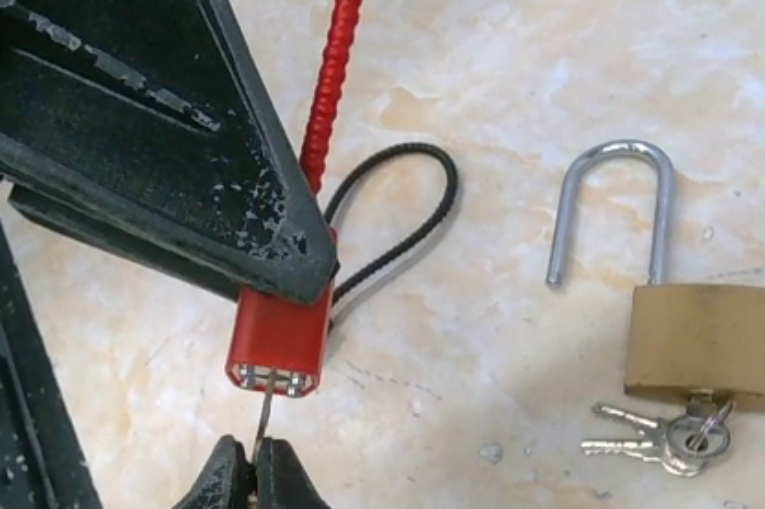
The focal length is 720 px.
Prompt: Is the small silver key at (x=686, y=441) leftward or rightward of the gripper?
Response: Right, I think.

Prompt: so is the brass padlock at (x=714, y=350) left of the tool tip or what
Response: nope

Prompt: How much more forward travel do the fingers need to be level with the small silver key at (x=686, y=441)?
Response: About 6 cm.

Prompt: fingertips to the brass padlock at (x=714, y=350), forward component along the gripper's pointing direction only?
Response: 9 cm or so.

